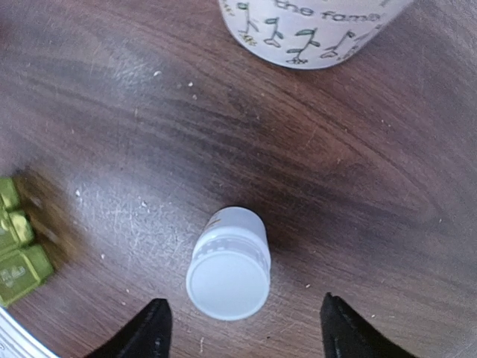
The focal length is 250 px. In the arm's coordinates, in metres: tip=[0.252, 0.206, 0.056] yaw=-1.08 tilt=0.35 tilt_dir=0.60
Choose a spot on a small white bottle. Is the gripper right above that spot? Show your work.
Small white bottle: pixel (228, 273)
Spot straight below the gripper: (249, 266)
Gap right in the picture ≈ -0.006 m
Gap up in the picture ≈ 0.023 m, after correcting for the viewing angle (in raw pixels, the point is below the landing spot)
Picture right, in the arm's axes = (cos(yaw), sin(yaw)) = (cos(-1.08), sin(-1.08)) = (0.471, -0.882)
Picture up, in the arm's axes = (-sin(yaw), cos(yaw)) = (0.882, 0.471)
Move = gap right × picture right + gap up × picture up = -0.006 × (0.471, -0.882) + 0.023 × (0.882, 0.471) = (0.017, 0.016) m
Goal = tip + move = (0.252, 0.206) + (0.017, 0.016) = (0.269, 0.222) m
Distance to move = √(0.017² + 0.016²) = 0.023 m
Lined up (within 0.02 m)? 0.023 ≥ 0.02, so no
